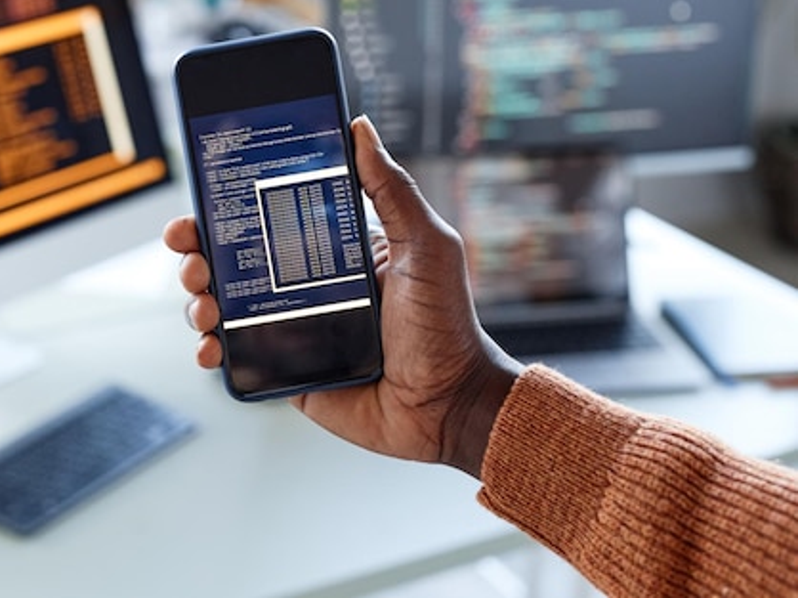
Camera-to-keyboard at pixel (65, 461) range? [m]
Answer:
about 2.00 m
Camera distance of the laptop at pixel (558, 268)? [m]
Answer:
about 2.25 m
